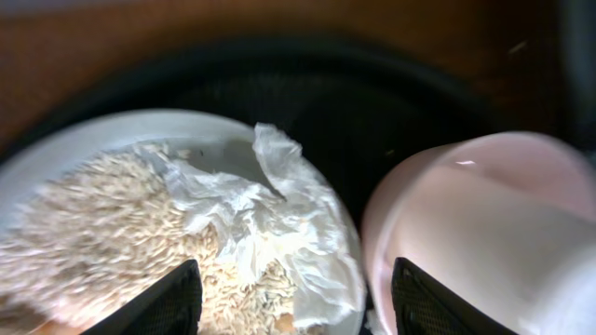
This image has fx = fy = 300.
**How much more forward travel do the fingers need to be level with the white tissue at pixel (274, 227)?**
0.054 metres

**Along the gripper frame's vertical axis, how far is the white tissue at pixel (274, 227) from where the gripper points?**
0.022 metres down

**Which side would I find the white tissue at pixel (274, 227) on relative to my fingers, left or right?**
left

